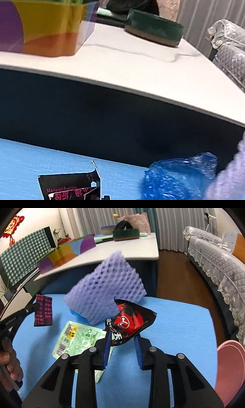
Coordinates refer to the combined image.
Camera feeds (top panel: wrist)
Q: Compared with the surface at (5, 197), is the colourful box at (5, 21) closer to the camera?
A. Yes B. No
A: B. No
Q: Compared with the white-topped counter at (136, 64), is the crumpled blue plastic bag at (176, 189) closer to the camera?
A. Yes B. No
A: A. Yes
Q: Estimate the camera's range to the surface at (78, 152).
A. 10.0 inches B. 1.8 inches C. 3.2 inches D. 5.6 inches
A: A. 10.0 inches
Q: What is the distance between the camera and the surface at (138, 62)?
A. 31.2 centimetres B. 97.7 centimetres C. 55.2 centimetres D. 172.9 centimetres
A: A. 31.2 centimetres
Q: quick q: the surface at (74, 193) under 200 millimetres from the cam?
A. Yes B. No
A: A. Yes
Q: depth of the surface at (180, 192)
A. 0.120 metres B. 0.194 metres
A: B. 0.194 metres
